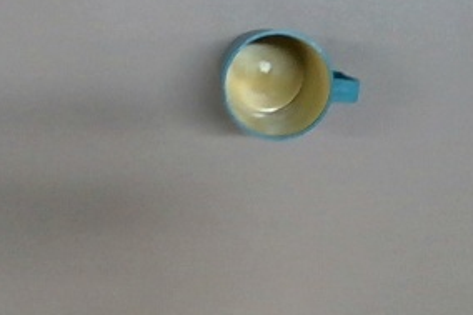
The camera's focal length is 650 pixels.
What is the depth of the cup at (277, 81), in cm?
55.2
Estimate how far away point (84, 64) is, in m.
0.56
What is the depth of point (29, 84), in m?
0.57
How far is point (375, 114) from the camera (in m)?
0.57
